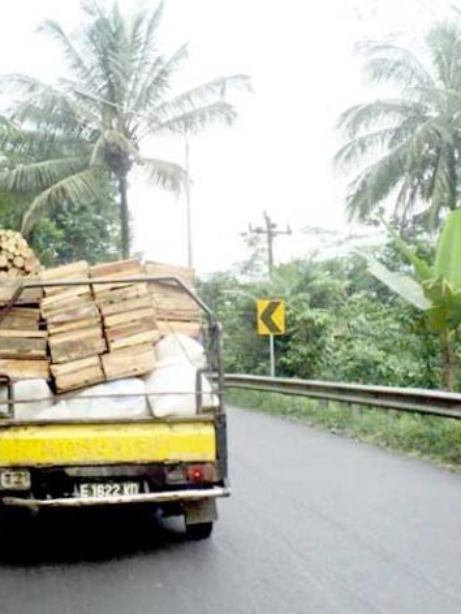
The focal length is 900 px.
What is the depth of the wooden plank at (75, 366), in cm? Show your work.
Edges: (51, 371), (100, 361)
Actual span ~ 39.2 cm
Span in pixels = sqrt((100 - 51)**2 + (371 - 361)**2) = 50 px
Depth = focal length * actual span / span in pixels = 900 * 39.2 / 50 = 705.6 cm
